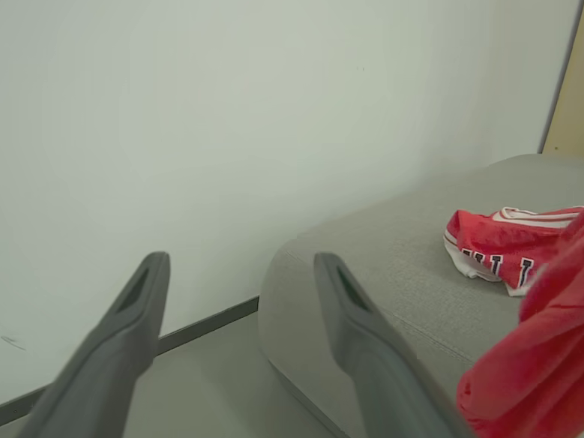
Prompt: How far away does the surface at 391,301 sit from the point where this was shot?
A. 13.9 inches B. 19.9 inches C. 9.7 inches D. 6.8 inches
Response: B

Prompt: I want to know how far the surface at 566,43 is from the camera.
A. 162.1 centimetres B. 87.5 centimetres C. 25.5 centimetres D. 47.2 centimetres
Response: A

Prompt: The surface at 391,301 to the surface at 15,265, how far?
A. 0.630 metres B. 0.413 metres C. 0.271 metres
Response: A

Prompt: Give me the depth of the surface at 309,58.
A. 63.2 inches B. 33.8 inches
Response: B

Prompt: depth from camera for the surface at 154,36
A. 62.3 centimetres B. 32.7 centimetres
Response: A

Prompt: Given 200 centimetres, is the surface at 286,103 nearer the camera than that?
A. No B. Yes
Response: B

